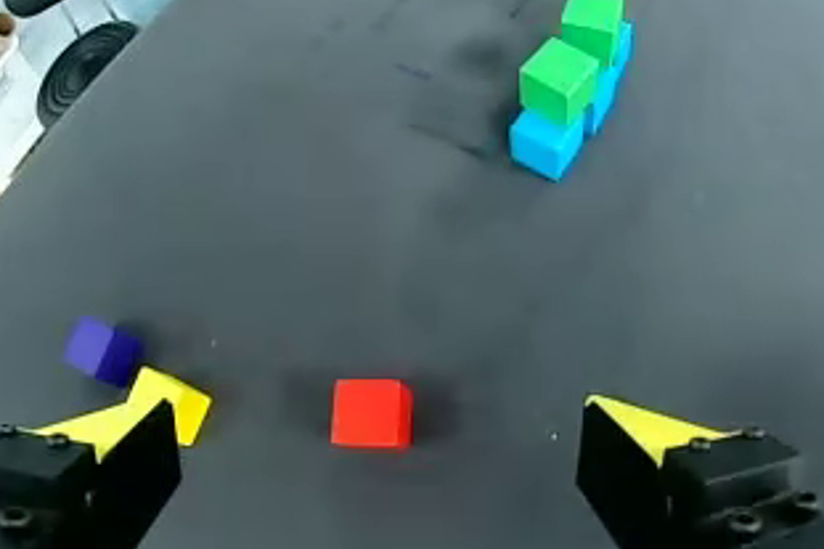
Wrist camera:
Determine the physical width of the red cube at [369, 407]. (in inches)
Something like 1.3 in.
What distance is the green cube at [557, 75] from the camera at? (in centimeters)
25.8 cm from the camera.
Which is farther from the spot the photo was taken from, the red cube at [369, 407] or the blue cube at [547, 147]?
Probably the blue cube.
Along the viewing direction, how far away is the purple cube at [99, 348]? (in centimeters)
The camera is 27.8 cm from the purple cube at [99, 348].
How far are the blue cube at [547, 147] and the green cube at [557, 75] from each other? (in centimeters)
Approximately 3.9 cm.
